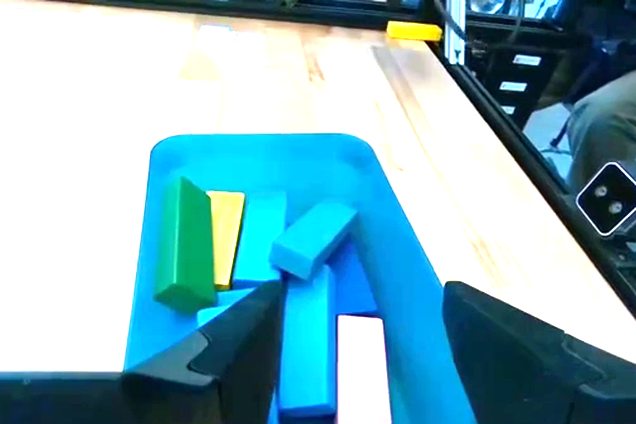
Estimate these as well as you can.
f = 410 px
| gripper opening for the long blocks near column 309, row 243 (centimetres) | 2.5 |
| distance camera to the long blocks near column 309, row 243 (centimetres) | 21.2 |
